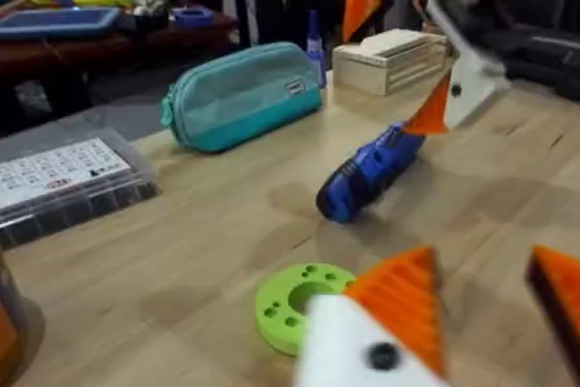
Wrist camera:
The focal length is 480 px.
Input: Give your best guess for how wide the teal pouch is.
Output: approximately 10.4 cm
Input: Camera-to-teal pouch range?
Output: approximately 63.4 cm
